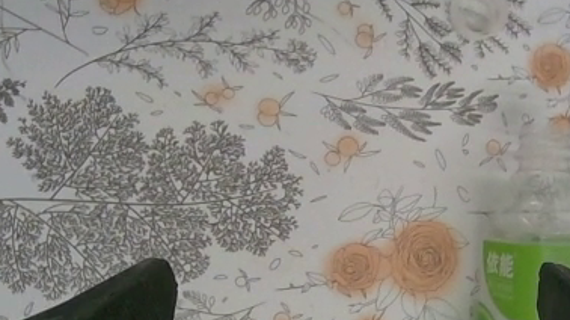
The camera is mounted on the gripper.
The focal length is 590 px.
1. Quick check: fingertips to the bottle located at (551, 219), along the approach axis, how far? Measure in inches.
4.3 in
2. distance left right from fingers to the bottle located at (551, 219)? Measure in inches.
right: 4.1 in
